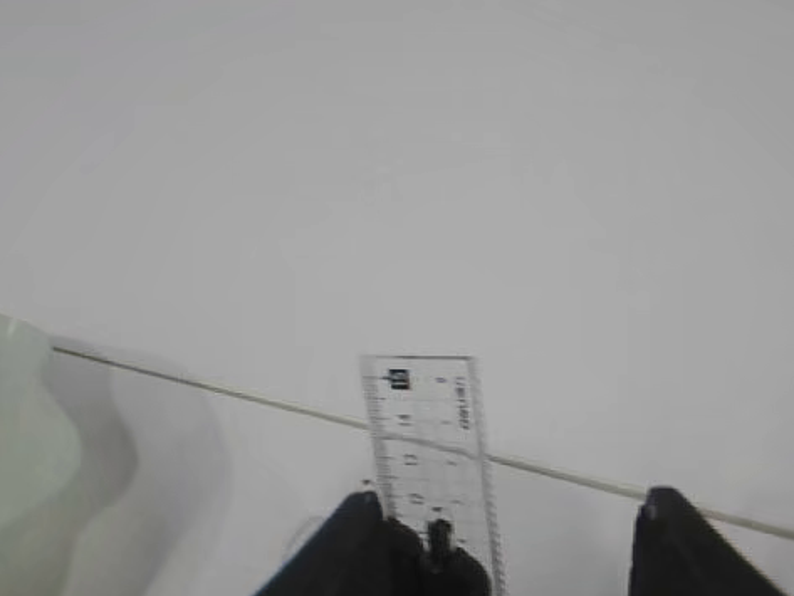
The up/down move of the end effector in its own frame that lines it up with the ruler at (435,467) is 3 cm down.
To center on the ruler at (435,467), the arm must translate left.
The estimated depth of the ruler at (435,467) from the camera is 18 cm.
